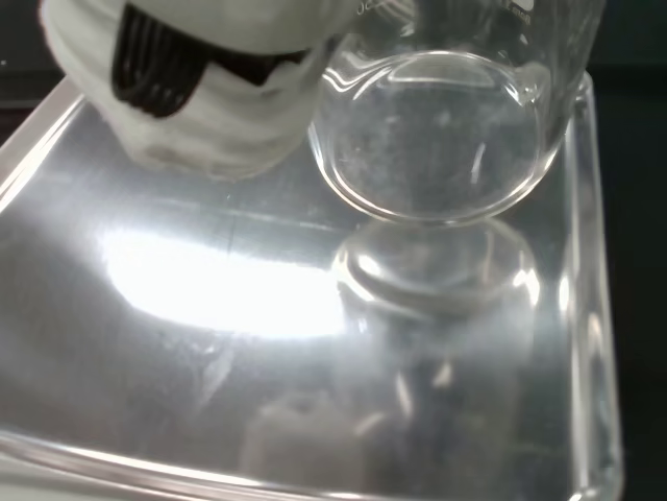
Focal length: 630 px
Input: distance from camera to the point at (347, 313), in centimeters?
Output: 24.4 centimeters
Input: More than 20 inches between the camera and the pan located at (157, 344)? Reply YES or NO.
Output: NO
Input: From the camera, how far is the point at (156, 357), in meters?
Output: 0.237 meters
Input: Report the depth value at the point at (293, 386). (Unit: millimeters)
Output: 224 millimeters
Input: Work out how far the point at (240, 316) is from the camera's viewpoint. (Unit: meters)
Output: 0.246 meters
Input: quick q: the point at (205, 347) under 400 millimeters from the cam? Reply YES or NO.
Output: YES
